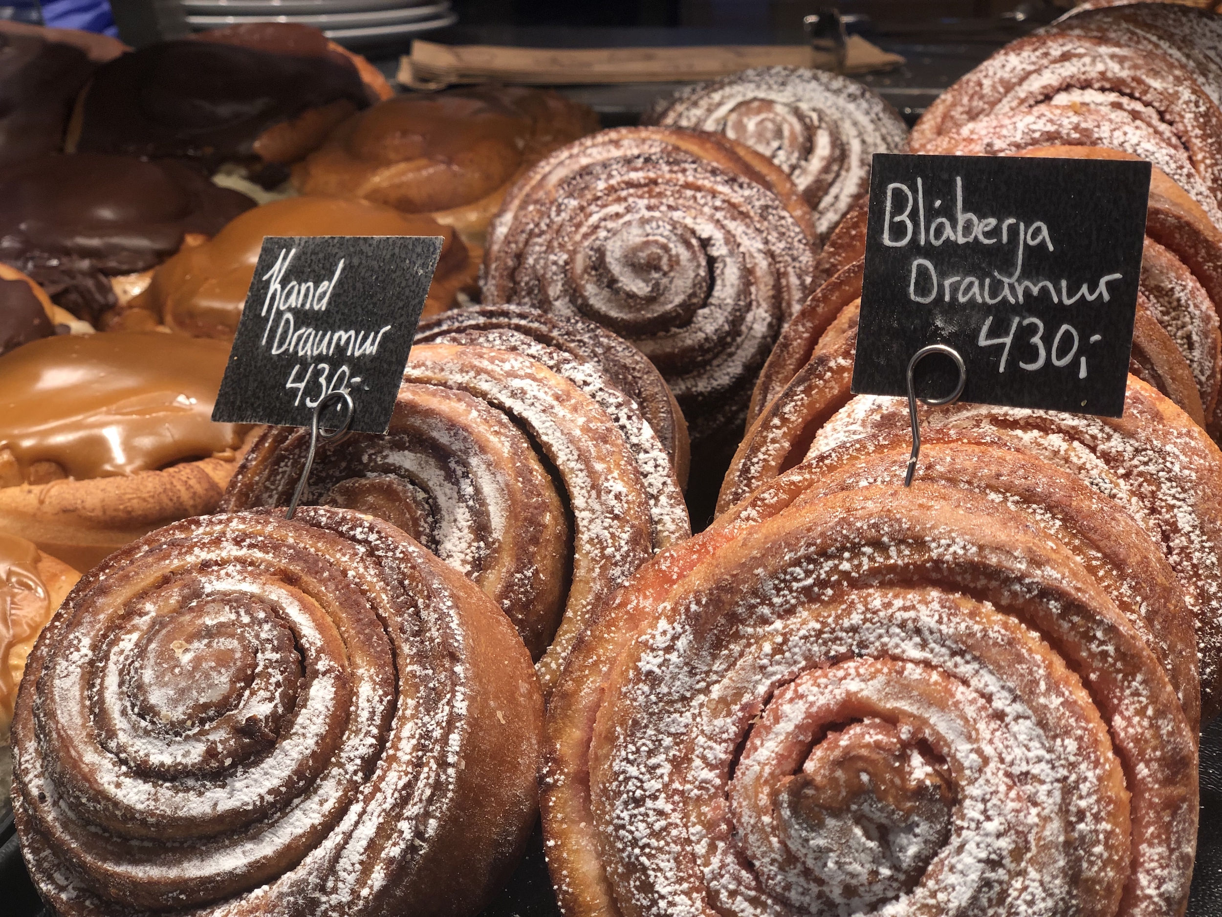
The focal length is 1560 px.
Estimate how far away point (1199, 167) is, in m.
0.51
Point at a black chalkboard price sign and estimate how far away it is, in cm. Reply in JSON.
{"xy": [1003, 279], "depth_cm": 39.5}
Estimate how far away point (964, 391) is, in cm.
39.9
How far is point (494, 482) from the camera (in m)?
0.45
